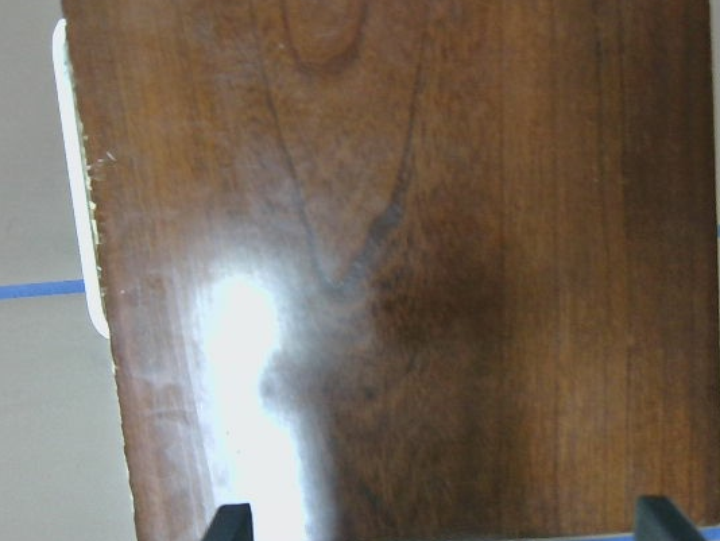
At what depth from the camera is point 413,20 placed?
0.274 m

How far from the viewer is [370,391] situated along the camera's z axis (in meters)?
0.295

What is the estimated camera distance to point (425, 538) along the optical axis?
0.987ft

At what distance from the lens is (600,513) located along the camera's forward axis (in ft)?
0.967

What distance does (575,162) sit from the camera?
27.7 cm

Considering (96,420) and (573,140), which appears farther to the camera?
(96,420)

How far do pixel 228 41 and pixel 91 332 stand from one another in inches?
11.83

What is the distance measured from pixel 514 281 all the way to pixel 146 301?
17.0 cm

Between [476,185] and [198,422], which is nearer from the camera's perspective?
[476,185]

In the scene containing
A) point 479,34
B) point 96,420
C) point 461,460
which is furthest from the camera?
point 96,420

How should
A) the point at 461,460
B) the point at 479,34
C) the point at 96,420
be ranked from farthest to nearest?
the point at 96,420
the point at 461,460
the point at 479,34

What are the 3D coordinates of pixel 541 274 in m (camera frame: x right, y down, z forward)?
(0.083, 0.002, 0.283)

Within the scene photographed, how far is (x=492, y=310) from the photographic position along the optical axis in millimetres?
287

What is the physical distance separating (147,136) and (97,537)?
1.232 ft

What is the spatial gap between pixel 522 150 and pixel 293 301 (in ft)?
0.409

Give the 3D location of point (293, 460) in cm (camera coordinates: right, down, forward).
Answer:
(-3.2, 9.2, 30.1)

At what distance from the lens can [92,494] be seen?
50.7cm

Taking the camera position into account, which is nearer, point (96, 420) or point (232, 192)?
point (232, 192)

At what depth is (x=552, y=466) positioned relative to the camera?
0.293 meters

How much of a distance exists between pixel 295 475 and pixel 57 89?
0.349 m

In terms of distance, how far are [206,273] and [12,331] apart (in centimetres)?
29.0

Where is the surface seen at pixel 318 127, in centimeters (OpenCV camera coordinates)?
(-1.8, -6.4, 28.2)

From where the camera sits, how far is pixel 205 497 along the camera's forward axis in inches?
12.06
